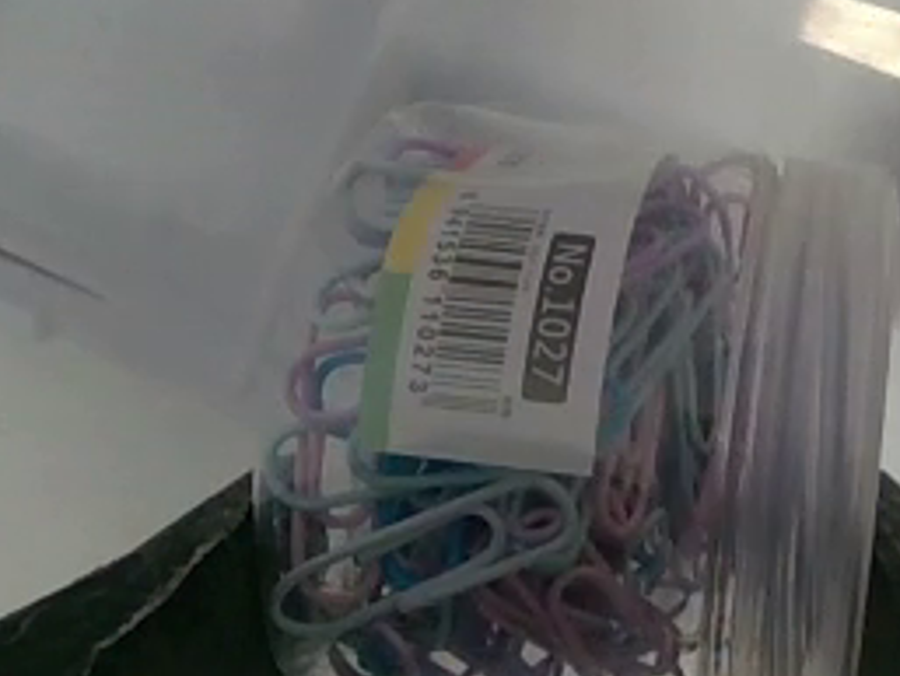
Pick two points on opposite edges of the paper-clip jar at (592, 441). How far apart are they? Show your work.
True size ~ 5.3 cm
Edges: (282, 413), (875, 467)
Size in the image = sqrt((875 - 282)**2 + (467 - 413)**2) = 595 px
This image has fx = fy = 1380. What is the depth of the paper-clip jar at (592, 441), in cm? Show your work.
Depth = focal length * true size / size in the image = 1380 * 5.3 / 595 = 12.3 cm
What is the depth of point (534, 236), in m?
0.123
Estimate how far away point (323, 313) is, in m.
0.125
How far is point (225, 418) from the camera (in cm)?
23.1
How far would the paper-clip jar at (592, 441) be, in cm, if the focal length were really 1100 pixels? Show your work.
Depth = focal length * true size / size in the image = 1100 * 5.3 / 595 = 9.8 cm
